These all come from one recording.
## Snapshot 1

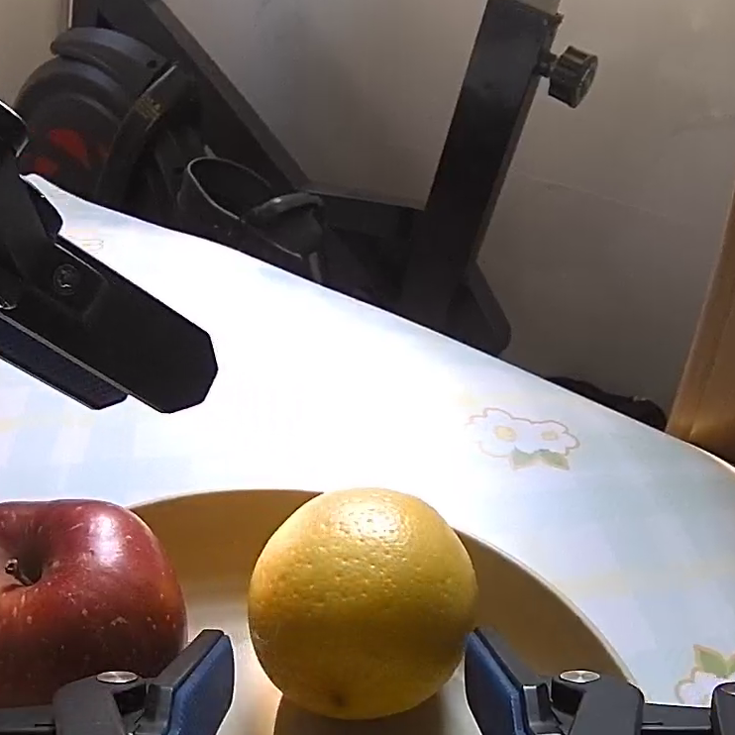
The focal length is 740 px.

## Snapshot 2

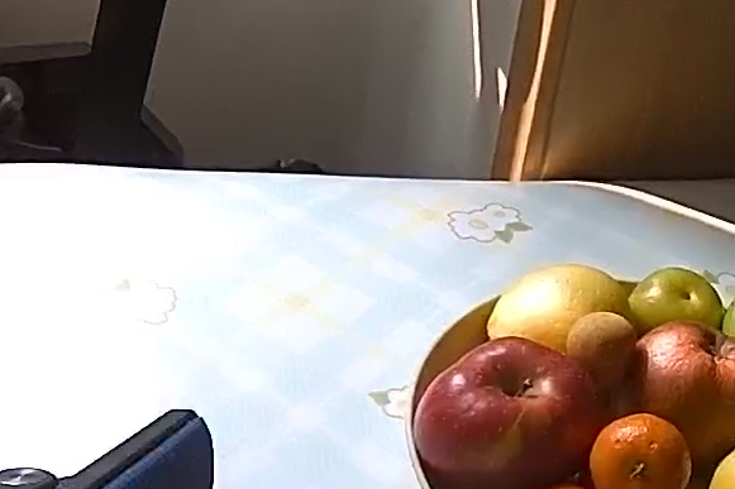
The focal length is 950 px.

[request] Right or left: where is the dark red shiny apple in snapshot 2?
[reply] right
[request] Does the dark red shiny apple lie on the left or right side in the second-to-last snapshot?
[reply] left
